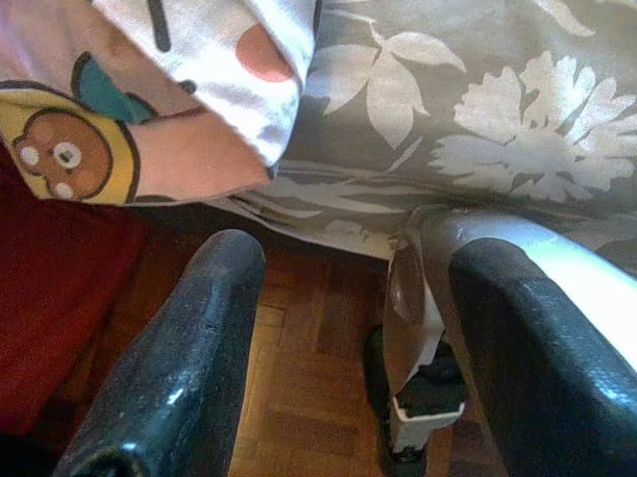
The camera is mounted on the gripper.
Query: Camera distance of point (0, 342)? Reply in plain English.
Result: 446 mm or so.
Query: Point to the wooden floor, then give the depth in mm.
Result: (303, 403), 592 mm
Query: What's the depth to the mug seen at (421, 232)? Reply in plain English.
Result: There isn't a mug in this view.
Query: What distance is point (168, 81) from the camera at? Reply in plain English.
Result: The camera is 173 mm from point (168, 81).
